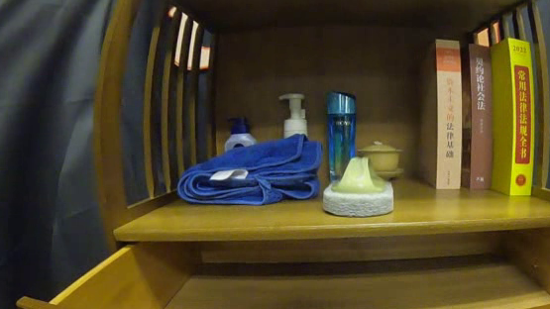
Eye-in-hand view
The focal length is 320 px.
Prompt: Would the countertop seen at (476, 215) be farther from the viewpoint than the folded blue towel seen at (248, 172)?
1: No
2: Yes
Response: 1: No

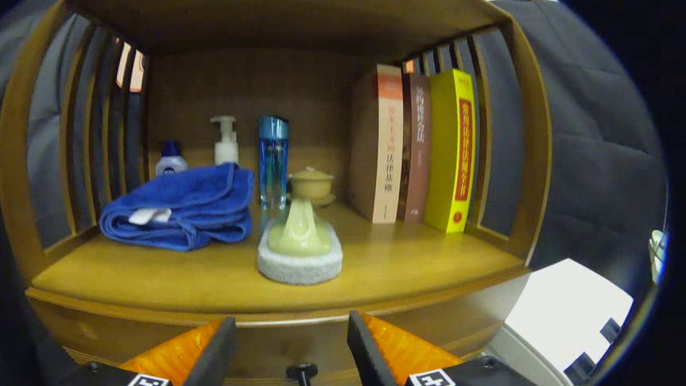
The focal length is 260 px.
Prompt: Would point (249, 157) be farther from the viewpoint than point (102, 68)?
1: Yes
2: No
Response: 1: Yes

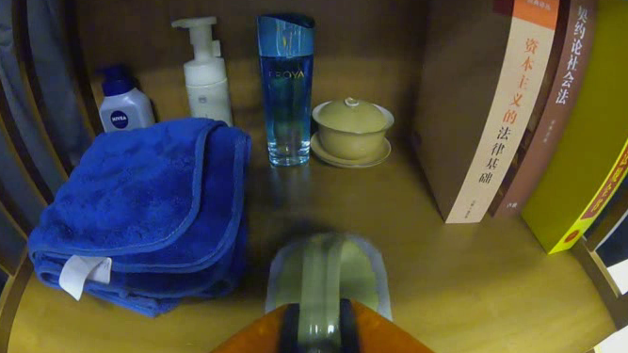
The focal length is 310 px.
Prompt: Would the lidded tea bowl seen at (351, 128) be farther from the viewpoint than the wooden countertop seen at (485, 286)?
1: Yes
2: No
Response: 1: Yes

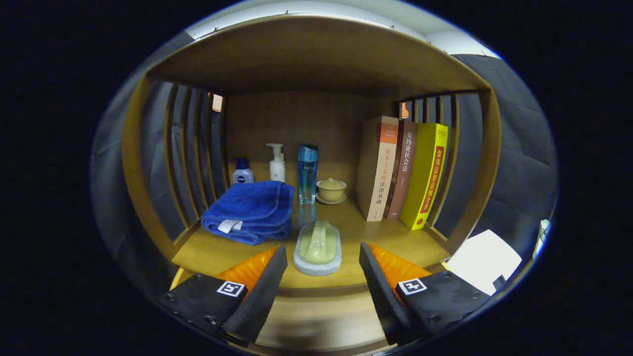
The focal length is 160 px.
Prompt: Would the countertop seen at (395, 242) be farther from the viewpoint than the blue tumbler seen at (306, 172)?
1: No
2: Yes
Response: 1: No

